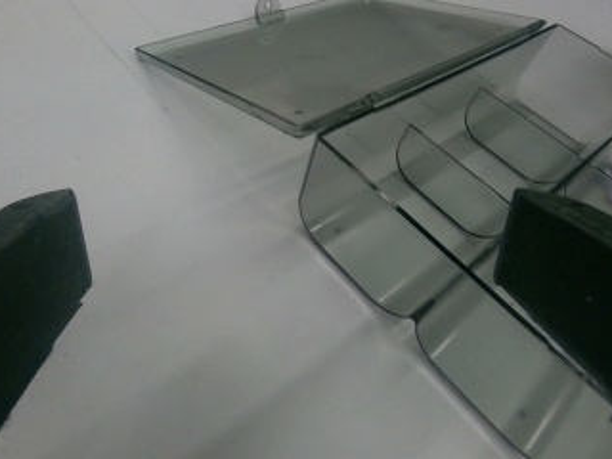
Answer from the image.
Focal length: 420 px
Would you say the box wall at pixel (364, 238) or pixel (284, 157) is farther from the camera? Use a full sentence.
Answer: Given the box wall at pixel (364, 238) and pixel (284, 157), the farther one from the lens is pixel (284, 157).
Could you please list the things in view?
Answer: In view are a clear grey plastic container with compartments and an open lid, two dark gripper fingers and a white surface.
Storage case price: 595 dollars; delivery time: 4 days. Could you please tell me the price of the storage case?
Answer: 595 dollars
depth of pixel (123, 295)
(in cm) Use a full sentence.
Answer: From the lens, pixel (123, 295) is about 13.4 centimeters away.
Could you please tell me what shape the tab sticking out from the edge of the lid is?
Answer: The tab is rounded, with a hole in it.
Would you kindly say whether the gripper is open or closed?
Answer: It is open.
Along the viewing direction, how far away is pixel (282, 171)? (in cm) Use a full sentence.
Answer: From the viewpoint of this photo, pixel (282, 171) is 18.5 centimeters away.
